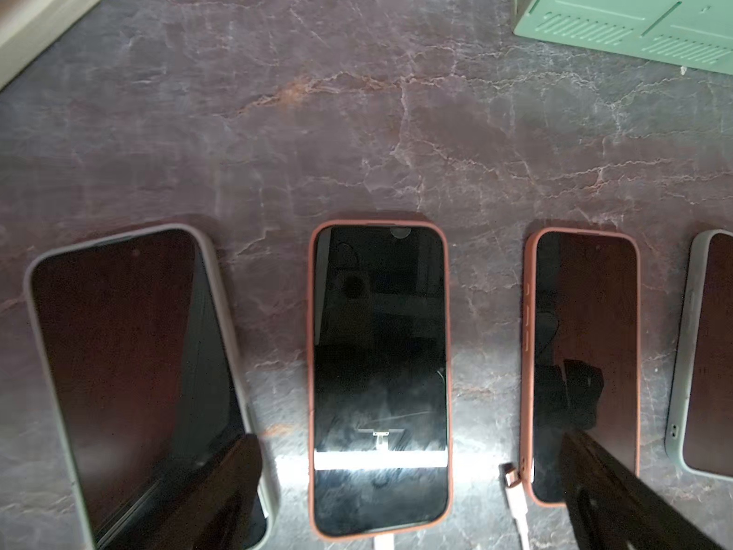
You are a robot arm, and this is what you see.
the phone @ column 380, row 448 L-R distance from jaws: 0.6 in to the left
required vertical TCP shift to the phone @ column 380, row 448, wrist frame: 2.5 in down
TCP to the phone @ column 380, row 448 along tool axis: 1.7 in
